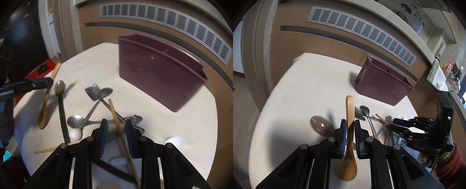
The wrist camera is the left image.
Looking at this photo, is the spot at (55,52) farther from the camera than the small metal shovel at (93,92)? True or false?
True.
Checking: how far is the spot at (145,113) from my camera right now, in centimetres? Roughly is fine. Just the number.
17
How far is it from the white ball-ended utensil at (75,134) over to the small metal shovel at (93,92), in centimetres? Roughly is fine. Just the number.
10
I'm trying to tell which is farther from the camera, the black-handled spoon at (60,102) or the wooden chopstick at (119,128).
black-handled spoon
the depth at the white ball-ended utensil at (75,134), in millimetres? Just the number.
132
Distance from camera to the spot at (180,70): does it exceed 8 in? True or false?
False.
